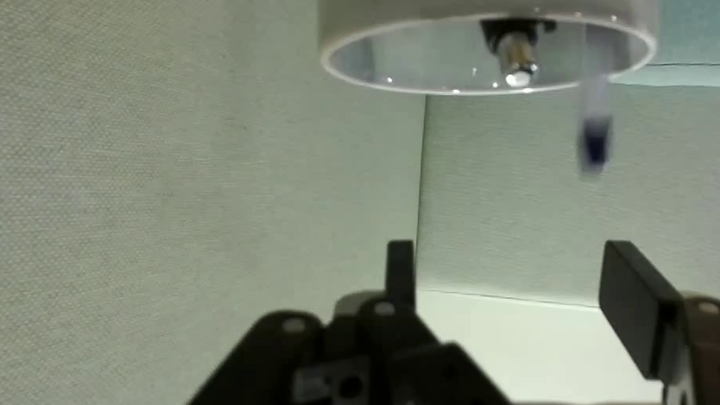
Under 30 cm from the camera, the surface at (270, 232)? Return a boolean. false
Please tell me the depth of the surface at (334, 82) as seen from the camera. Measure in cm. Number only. 58.1
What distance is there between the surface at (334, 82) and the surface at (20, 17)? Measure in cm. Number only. 35.0
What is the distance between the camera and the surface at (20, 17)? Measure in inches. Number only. 10.0
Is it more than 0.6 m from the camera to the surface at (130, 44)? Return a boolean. false
